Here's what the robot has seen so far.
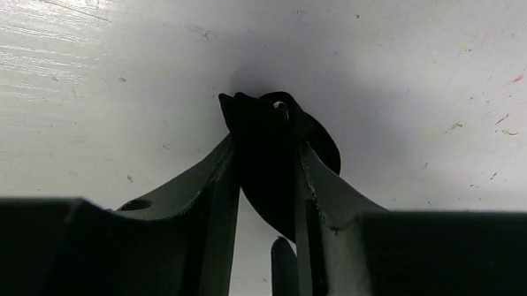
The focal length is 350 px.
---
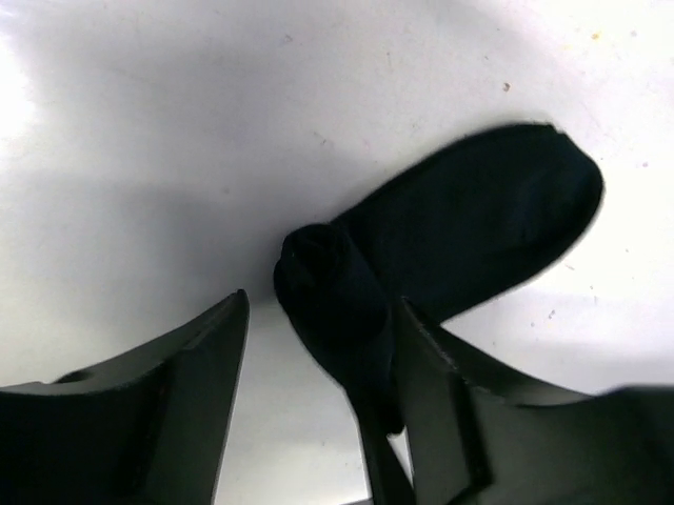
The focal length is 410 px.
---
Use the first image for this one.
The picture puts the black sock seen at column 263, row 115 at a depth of 145 millimeters.
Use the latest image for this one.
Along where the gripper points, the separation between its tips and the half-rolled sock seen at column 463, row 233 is 38 millimeters.
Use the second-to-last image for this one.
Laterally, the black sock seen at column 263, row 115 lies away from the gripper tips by 2 millimeters left.
